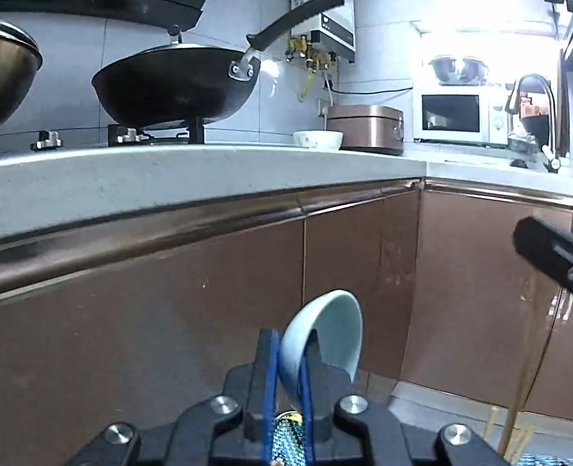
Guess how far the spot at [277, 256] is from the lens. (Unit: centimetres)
Around 38.3 cm.
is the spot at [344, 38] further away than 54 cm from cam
yes
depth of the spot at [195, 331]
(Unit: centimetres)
29.3 cm or so.
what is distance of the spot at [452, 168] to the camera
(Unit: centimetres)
83.3 cm from the camera.
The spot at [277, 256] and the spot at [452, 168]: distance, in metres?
About 0.674 m, straight-line.
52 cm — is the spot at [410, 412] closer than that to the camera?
no
